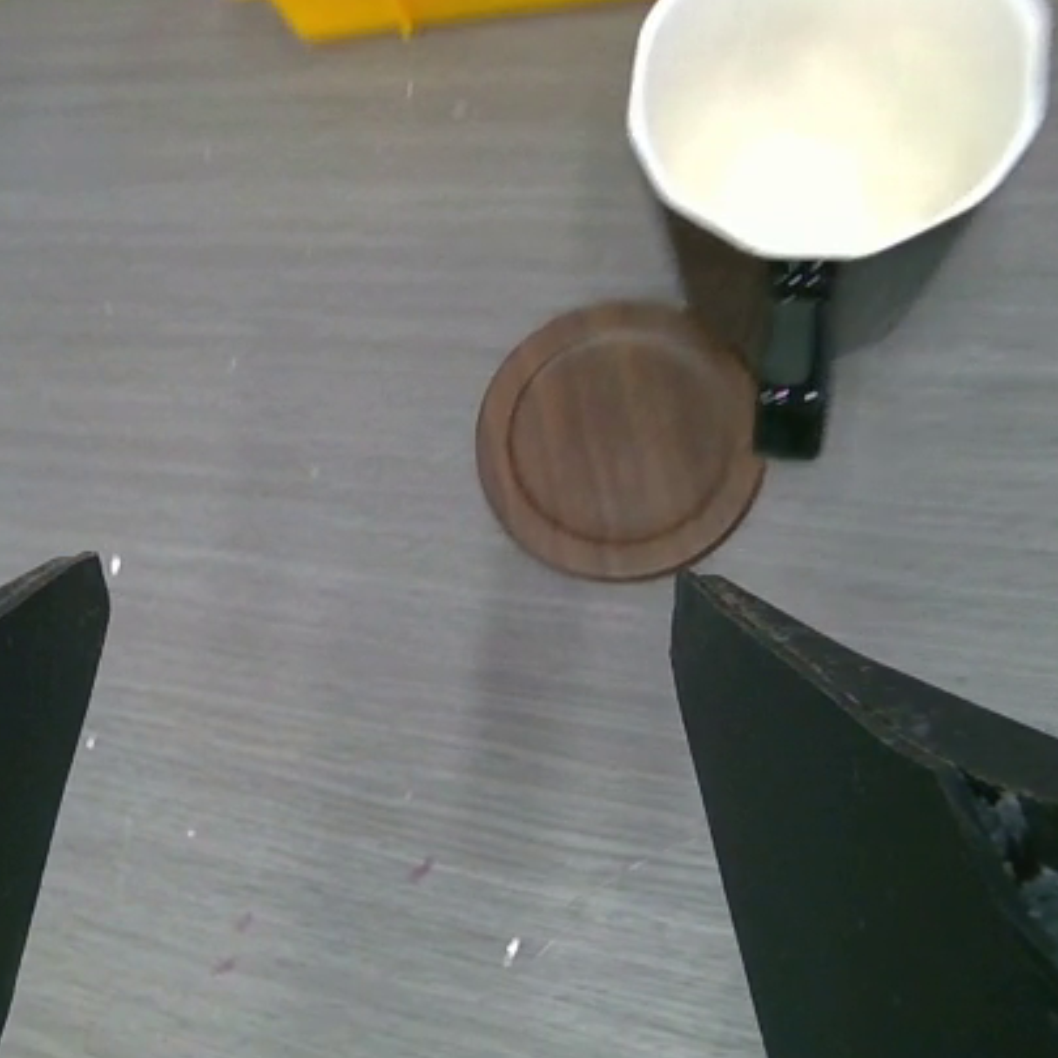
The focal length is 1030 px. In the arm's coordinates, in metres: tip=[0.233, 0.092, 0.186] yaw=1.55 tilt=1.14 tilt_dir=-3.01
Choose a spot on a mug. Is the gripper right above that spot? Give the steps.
Mug: at (842, 77)
Going straight down, the gripper lands at: (577, 658)
Error right in the picture ≈ 0.081 m
Error up in the picture ≈ 0.126 m
Picture right, in the arm's axes = (cos(yaw), sin(yaw)) = (cos(1.55), sin(1.55)) = (0.021, 1.000)
Picture up, in the arm's axes = (-sin(yaw), cos(yaw)) = (-1.000, 0.021)
Move = error right × picture right + error up × picture up = 0.081 × (0.021, 1.000) + 0.126 × (-1.000, 0.021) = (-0.124, 0.084) m
Target = tip + move = (0.233, 0.092) + (-0.124, 0.084) = (0.109, 0.176) m
Distance to move = √((-0.124)² + 0.084²) = 0.150 m
Lined up (within 0.02 m)? 0.150 ≥ 0.02, so no
